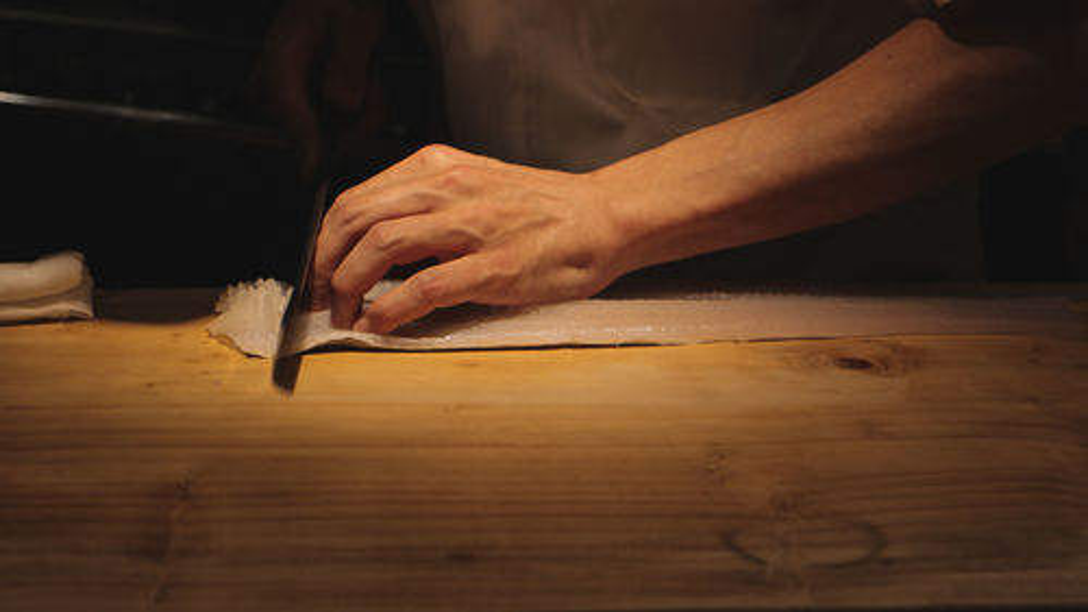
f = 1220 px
Prompt: how far is the knife near (301, 290) from the surface at (936, 66) in real life
A: 20 cm B: 147 cm C: 76 cm D: 39 cm
Response: D

Prompt: Where along the depth axis is the surface at (471, 347), counting from the camera?
A: 99 cm B: 36 cm C: 50 cm D: 70 cm
Response: D

Prompt: I'd like to know the distance between the surface at (231, 512) and the surface at (484, 251).
A: 25 cm B: 15 cm
Response: A

Prompt: So is the knife near (301, 290) further from the camera than 39 cm, would you say?
A: Yes B: No
Response: A

Prompt: 36 cm: is the surface at (484, 251) farther than that from the camera?
A: Yes B: No
Response: A

Prompt: What's the z-distance of the surface at (231, 512) from the camera?
A: 100 cm B: 55 cm
Response: B

Prompt: What's the distance to the surface at (936, 66) from the camera position?
A: 156 cm B: 48 cm C: 105 cm D: 71 cm
Response: D

